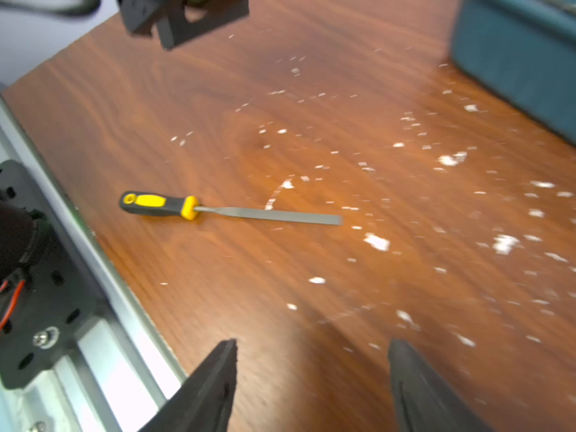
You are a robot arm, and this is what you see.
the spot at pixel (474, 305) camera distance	146 millimetres.
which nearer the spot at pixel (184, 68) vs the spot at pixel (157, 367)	The spot at pixel (157, 367).
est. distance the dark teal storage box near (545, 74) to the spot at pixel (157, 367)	324 millimetres.
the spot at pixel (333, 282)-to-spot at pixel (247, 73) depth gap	108 millimetres.
